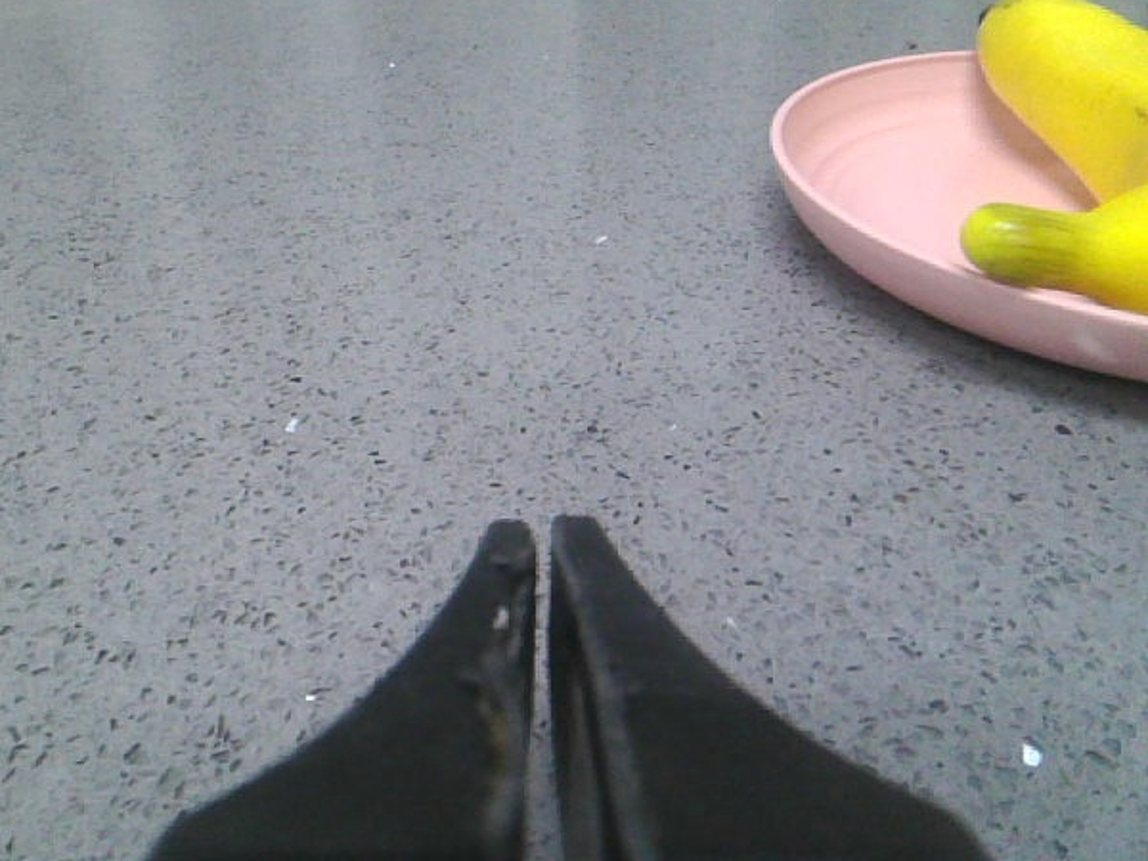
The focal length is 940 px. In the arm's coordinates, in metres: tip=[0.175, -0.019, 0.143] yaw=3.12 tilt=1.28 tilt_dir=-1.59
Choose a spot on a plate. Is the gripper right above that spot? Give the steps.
Plate: pixel (881, 173)
Where the gripper would land: (524, 815)
Gap right in the image ≈ 0.121 m
Gap up in the image ≈ 0.226 m
Image right, in the arm's axes = (cos(yaw), sin(yaw)) = (cos(3.12), sin(3.12)) = (-1.000, 0.022)
Image up, in the arm's axes = (-sin(yaw), cos(yaw)) = (-0.022, -1.000)
Move = gap right * image right + gap up * image up = 0.121 * (-1.000, 0.022) + 0.226 * (-0.022, -1.000) = (-0.126, -0.223) m
Goal = tip + move = (0.175, -0.019) + (-0.126, -0.223) = (0.049, -0.242) m
Length of the move = sqrt((-0.126)^2 + (-0.223)^2) = 0.256 m
Lined up (within 0.02 m)? 0.256 >= 0.02, so no
